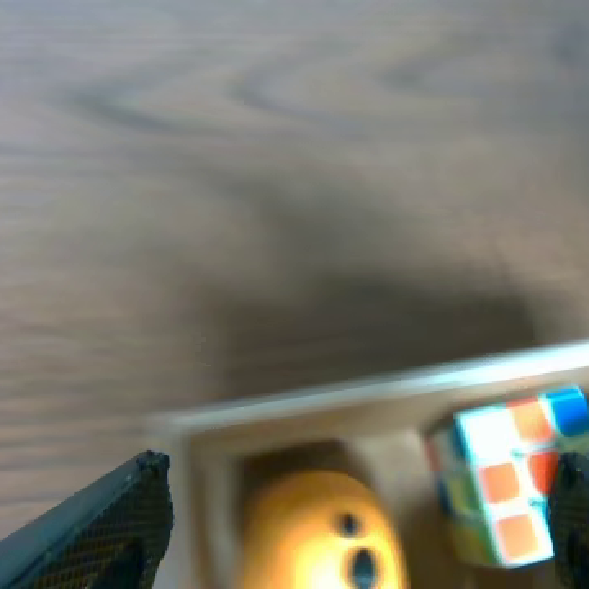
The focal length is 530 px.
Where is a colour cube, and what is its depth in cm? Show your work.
Pixel: (499, 444)
Edge pixels: (503, 402), (542, 559)
Apparent size = sqrt((542 - 503)^2 + (559 - 402)^2) = 162 px
Physical size ≈ 5.8 cm
Distance from the camera = focal length * physical size / apparent size = 530 * 5.8 / 162 = 19.0 cm
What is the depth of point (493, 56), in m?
0.385
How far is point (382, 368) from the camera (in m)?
0.275
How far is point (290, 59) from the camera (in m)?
0.357
